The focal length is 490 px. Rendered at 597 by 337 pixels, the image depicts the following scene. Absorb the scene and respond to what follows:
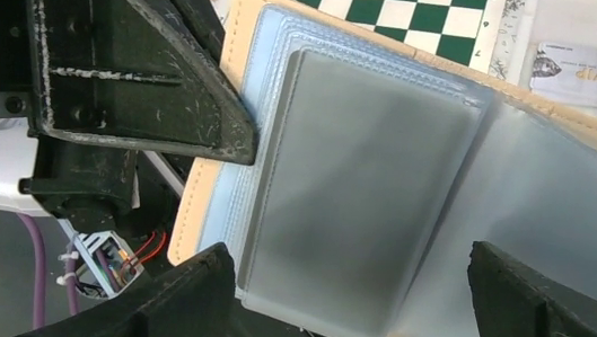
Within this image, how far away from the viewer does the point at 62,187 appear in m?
0.389

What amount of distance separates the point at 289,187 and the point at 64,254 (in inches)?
18.40

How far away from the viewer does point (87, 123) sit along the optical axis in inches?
7.21

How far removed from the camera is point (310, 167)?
14.8cm

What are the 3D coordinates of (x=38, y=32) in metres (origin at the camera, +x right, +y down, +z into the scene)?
(-0.085, -0.045, 0.173)

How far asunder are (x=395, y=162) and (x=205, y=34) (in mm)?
77

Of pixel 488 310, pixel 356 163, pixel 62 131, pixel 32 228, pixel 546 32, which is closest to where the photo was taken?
pixel 488 310

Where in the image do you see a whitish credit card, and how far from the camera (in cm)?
(584, 73), 43.6 cm

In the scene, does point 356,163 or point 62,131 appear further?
point 62,131

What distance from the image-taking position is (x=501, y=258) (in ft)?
0.391

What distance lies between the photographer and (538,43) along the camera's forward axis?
46.1 cm

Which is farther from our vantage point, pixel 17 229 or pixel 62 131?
pixel 17 229

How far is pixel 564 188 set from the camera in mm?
130

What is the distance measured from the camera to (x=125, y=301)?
10.1 cm

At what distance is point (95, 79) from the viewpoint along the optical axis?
0.182m

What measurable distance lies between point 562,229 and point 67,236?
0.531 meters

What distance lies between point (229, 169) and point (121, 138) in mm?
41

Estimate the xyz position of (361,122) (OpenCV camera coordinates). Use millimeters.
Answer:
(18, -13, 140)
